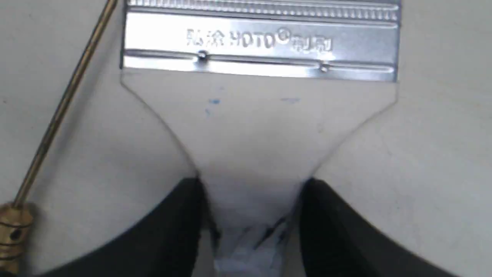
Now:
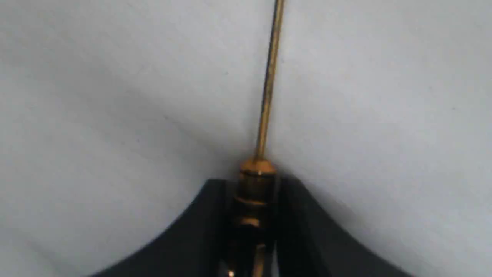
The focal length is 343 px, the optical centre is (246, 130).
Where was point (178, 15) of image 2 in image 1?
out of view
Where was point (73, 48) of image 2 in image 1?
out of view
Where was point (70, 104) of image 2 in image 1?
out of view
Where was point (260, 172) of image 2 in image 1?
moved
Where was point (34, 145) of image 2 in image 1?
out of view
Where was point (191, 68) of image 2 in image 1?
out of view
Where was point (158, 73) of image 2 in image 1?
out of view
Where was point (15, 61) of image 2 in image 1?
out of view
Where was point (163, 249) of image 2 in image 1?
on the gripper
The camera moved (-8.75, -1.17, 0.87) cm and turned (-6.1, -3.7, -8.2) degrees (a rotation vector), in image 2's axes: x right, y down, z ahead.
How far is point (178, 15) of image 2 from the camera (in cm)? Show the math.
Same point in image 1: out of view, so can't triangulate
Estimated depth ≈ 11.3 cm
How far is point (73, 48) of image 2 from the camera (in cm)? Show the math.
Same point in image 1: out of view, so can't triangulate
Estimated depth ≈ 11.7 cm
